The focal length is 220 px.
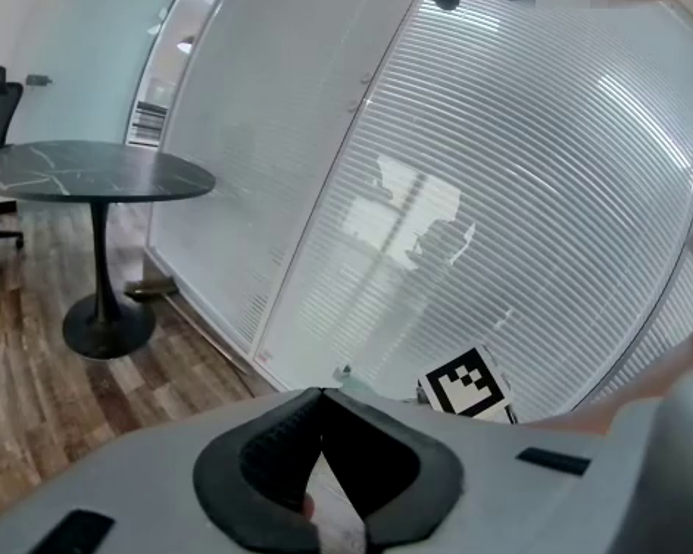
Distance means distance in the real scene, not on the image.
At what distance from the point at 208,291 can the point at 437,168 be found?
1.11 m

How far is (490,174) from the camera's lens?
20.50 inches

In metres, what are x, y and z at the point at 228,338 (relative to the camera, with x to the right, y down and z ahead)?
(-0.567, 0.304, 0.966)

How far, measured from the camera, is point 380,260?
670mm

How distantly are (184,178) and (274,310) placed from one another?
1.863 ft

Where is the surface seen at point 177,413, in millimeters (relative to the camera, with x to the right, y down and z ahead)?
(-587, 492, 578)

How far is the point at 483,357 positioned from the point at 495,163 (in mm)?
571

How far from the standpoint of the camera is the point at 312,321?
796 mm

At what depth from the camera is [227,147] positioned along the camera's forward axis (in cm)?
76.6

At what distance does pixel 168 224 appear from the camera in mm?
1019

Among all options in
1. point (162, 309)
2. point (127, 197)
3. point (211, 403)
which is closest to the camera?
point (127, 197)

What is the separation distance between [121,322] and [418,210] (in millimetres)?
1239

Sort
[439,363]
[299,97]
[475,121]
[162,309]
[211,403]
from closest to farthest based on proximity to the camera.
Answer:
[439,363] → [475,121] → [299,97] → [211,403] → [162,309]

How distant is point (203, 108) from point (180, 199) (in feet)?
2.43

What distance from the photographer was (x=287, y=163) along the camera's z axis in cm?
69.2

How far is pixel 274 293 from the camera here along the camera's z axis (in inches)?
31.33

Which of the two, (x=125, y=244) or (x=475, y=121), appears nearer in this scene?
(x=475, y=121)

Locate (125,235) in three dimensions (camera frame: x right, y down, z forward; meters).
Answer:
(-1.595, -0.315, 1.157)

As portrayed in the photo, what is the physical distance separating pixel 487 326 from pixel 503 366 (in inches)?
5.81

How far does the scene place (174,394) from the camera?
0.63m

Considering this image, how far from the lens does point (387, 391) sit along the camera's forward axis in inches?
29.25

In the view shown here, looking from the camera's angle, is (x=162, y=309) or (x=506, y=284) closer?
(x=506, y=284)

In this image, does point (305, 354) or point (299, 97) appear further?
point (305, 354)
